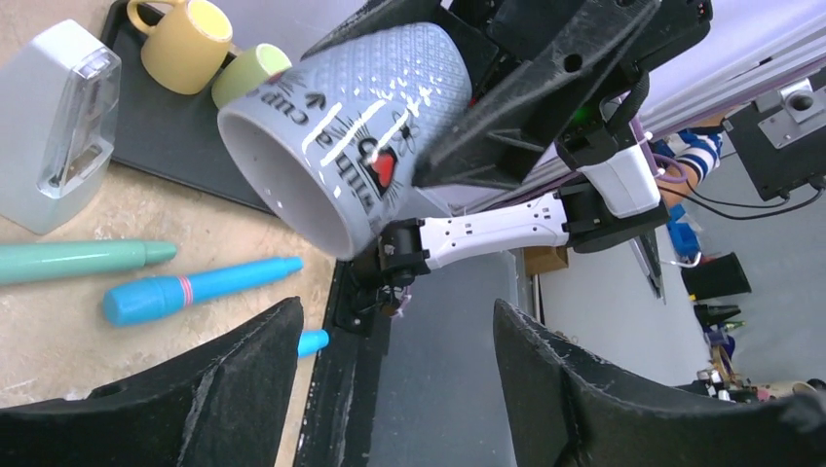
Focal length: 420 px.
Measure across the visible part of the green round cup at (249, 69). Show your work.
True span ≈ 11.5 cm
Opposite edges: (212, 93), (280, 50)
Span in the image = √((280 − 212)² + (93 − 50)²) = 80 px
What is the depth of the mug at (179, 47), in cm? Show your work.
True span ≈ 11.0 cm
Opposite edges: (142, 47), (229, 47)
Span in the image = 229 − 142 = 87 px
Distance from the camera = focal length × true span / span in the image = 420 × 11.0 / 87 = 53.1 cm
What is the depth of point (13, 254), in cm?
34.4
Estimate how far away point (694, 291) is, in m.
2.45
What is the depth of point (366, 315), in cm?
65.0
